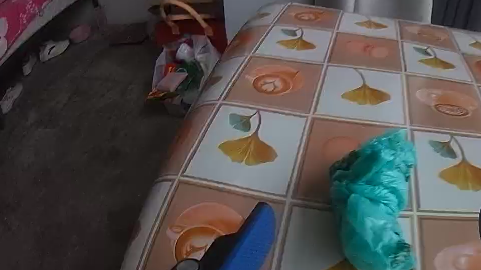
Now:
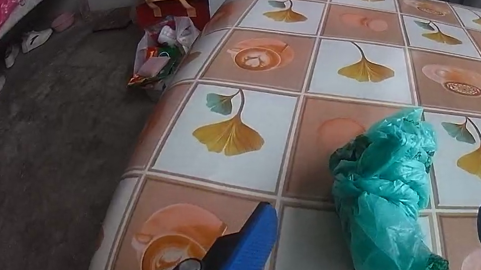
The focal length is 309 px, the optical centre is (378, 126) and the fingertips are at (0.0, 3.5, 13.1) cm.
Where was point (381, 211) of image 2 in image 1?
[362, 207]
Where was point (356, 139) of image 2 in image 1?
[350, 154]
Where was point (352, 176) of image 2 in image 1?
[344, 182]
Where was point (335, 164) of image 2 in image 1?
[333, 173]
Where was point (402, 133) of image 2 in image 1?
[383, 149]
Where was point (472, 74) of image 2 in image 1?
[461, 96]
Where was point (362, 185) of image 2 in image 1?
[351, 189]
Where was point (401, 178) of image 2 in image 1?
[382, 184]
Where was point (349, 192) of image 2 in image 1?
[342, 195]
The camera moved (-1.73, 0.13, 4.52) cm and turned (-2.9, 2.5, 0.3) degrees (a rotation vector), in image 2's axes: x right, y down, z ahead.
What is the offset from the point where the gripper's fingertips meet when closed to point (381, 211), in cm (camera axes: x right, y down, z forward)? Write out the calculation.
In image 1: (362, 207)
Lens distortion: small
With the camera's turn undone = (362, 207) rotated by (2.9, -2.5, -0.3) degrees = (349, 191)
Disparity in x = 349 - 381 = -32 px
Pixels from centre = 349 - 378 = -29 px
Depth = (focal length * move right - pixels from centre * move ahead) / disparity = (309 * (-1.73) - (-29) * 4.52) / (-32) = (-534.57 - (-131.08)) / (-32) = -403.49 / (-32) = 12.6 cm
Right of the camera: about 0.2 cm
Down from the camera: about 3.6 cm
Offset = (right, down, depth) - fingertips = (0.2, 3.6, 12.6) - (0.0, 3.5, 13.1) = (0.2, 0.1, -0.5) cm
Would closing now pinch that exact spot? yes
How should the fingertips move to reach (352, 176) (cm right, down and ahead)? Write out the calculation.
In image 1: (344, 182)
Lens distortion: small
With the camera's turn undone = (344, 182) rotated by (2.9, -2.5, -0.3) degrees = (331, 166)
Disparity in x = 331 - 352 = -21 px
Pixels from centre = 331 - 378 = -47 px
Depth = (focal length * move right - pixels from centre * move ahead) / disparity = (309 * (-1.73) - (-47) * 4.52) / (-21) = (-534.57 - (-212.44)) / (-21) = -322.13 / (-21) = 15.3 cm
Right of the camera = (x - centre x) * depth / focal length = (352 - 378) * 15.3 / 309 = -1.3 cm
Down from the camera = (y - centre y) * depth / focal length = (176 - 126) * 15.3 / 309 = 2.5 cm
Offset = (right, down, depth) - fingertips = (-1.3, 2.5, 15.3) - (0.0, 3.5, 13.1) = (-1.3, -1.0, 2.2) cm
Would closing now pinch that exact spot? no
